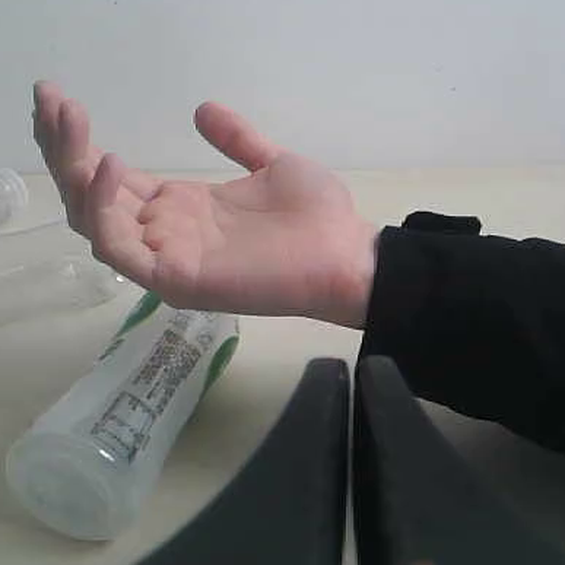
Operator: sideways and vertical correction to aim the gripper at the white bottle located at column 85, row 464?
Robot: 110 millimeters left; 133 millimeters down
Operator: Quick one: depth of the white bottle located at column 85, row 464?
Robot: ~304 millimeters
